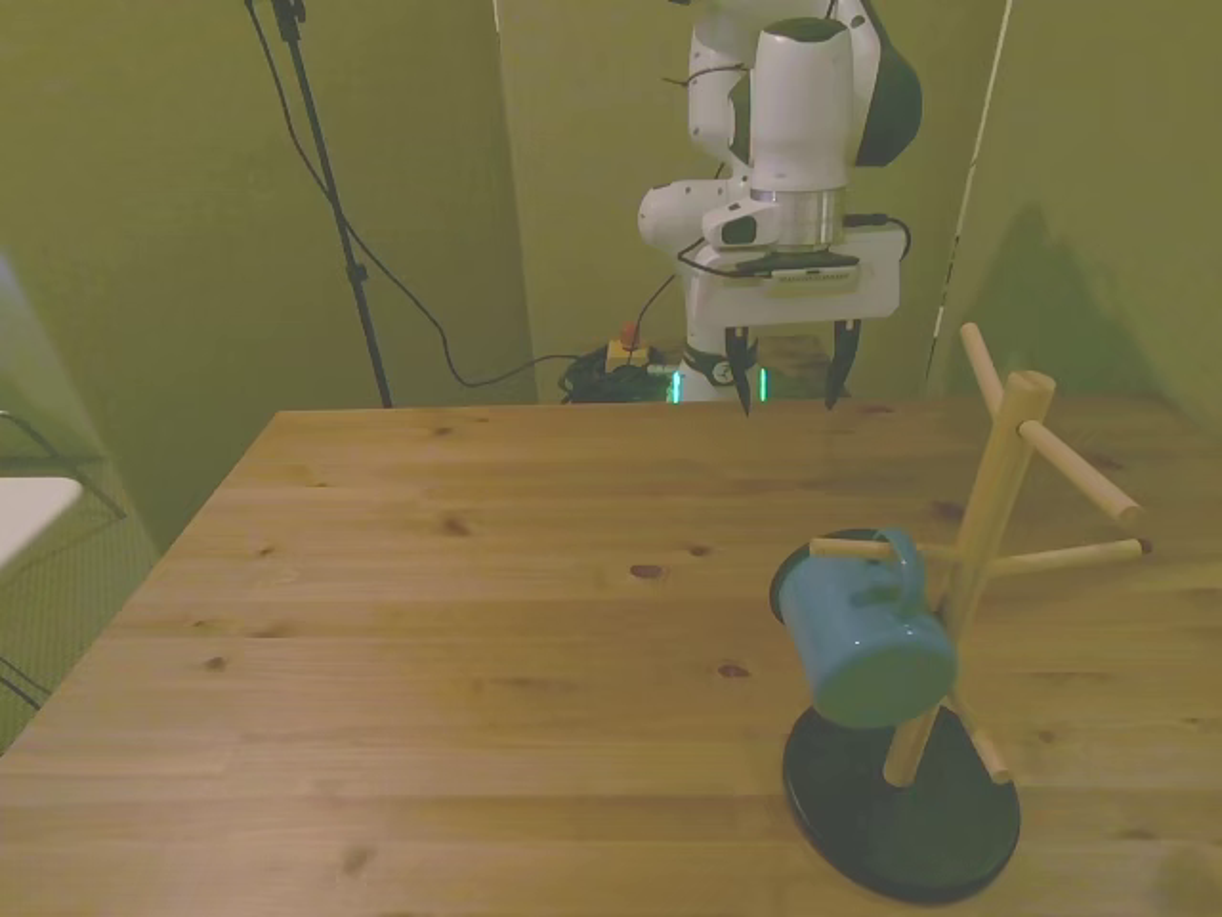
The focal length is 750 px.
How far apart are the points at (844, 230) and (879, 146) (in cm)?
10.1
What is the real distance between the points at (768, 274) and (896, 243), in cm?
11.8
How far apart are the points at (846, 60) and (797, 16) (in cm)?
24.7
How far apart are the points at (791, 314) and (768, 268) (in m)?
0.050
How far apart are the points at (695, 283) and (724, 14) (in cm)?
36.4
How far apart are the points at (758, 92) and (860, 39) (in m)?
0.187
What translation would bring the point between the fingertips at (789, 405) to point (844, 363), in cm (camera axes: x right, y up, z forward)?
4.7, 4.0, -3.3
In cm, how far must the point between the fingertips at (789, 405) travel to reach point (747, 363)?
7.1
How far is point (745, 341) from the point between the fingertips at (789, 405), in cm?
9.2
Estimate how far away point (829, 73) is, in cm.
60.0
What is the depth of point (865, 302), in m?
0.709
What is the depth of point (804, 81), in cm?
60.2
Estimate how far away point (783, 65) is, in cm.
60.5
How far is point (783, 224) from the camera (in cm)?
65.5
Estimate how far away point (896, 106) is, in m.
0.681
